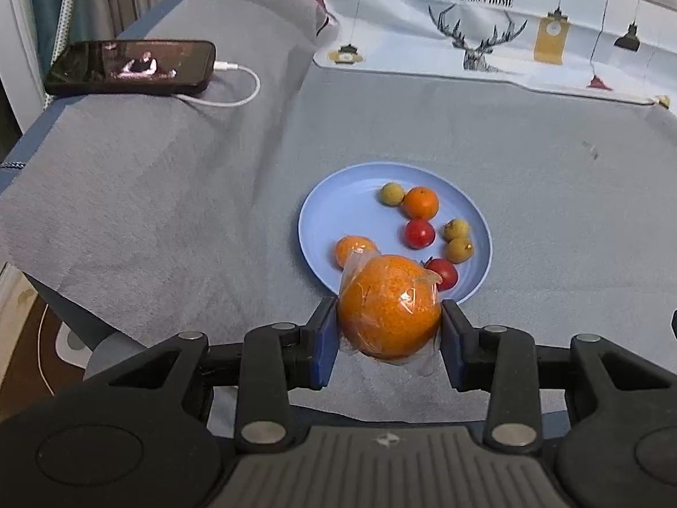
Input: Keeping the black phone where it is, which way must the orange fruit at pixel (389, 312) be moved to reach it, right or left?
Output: left
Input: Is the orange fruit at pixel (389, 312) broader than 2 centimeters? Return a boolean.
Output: true
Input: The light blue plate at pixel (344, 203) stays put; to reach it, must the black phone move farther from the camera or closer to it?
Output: farther
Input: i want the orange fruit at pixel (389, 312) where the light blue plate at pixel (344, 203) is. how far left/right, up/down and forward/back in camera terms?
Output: left 5.1 centimeters, up 3.4 centimeters, forward 33.5 centimeters
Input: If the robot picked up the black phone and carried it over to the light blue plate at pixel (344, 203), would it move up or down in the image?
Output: down
